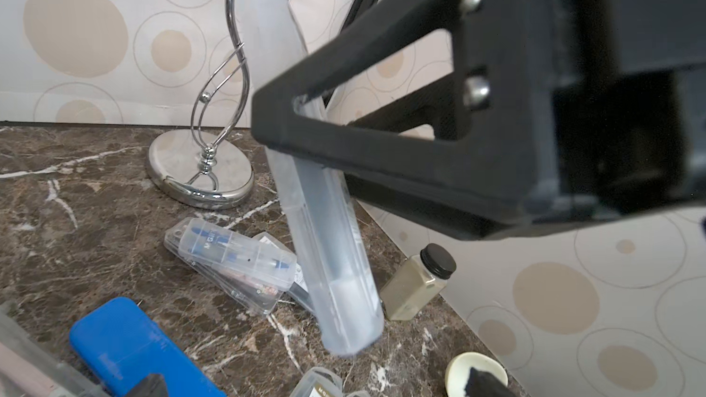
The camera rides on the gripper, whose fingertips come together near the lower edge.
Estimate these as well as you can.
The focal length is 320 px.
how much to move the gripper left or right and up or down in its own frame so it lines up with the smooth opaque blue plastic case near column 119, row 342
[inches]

Go 6.0 inches to the left and 4.3 inches down.

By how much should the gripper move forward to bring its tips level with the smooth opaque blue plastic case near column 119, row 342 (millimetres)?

Something like 115 millimetres.

